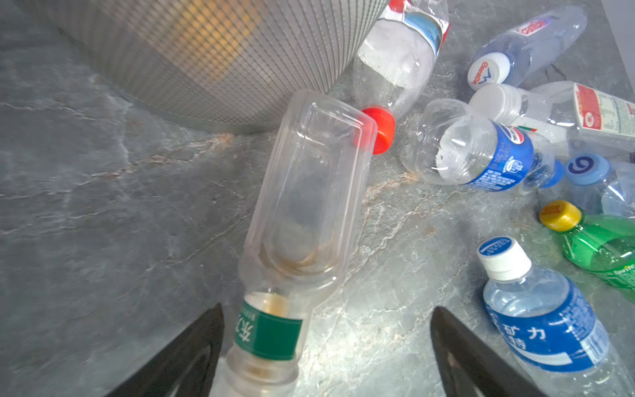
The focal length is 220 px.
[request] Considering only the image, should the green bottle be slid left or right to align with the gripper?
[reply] left
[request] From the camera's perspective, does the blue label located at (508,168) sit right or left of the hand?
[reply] right
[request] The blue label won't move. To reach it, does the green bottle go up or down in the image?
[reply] up
